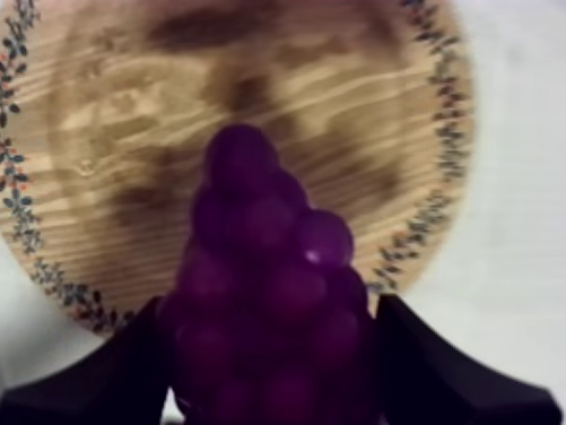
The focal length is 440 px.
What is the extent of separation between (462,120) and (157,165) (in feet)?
0.60

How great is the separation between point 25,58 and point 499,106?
0.29 m

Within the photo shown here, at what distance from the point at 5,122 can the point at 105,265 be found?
101 millimetres

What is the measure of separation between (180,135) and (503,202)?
215mm

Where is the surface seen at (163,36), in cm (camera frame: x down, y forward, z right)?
(-9.5, 21.9, -6.5)

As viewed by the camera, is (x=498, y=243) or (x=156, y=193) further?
(x=498, y=243)

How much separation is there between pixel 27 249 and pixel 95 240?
43 mm

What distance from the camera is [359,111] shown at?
245 millimetres

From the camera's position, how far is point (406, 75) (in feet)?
0.80

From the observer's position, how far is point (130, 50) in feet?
0.71

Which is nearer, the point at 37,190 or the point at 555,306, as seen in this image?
the point at 37,190

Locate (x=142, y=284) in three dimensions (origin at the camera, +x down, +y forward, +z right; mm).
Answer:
(41, 240, -80)

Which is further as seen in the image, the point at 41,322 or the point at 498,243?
the point at 498,243

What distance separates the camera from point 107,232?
0.764 ft

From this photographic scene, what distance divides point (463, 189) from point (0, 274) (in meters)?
0.29

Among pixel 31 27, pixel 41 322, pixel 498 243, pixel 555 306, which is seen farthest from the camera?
pixel 555 306

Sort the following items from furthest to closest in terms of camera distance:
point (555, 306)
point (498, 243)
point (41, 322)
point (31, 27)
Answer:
1. point (555, 306)
2. point (498, 243)
3. point (41, 322)
4. point (31, 27)

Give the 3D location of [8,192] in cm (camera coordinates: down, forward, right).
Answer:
(-1.1, 21.4, -15.6)

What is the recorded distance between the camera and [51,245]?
0.23 m

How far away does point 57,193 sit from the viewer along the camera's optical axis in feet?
0.73

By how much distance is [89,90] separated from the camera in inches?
8.54

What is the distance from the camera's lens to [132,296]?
239 mm

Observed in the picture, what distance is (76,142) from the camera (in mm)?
221
